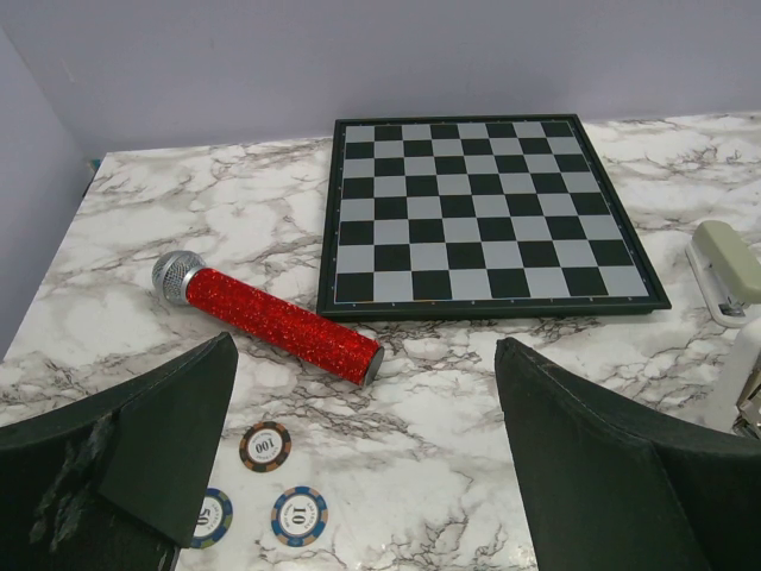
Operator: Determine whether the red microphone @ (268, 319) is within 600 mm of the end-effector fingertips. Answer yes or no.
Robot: yes
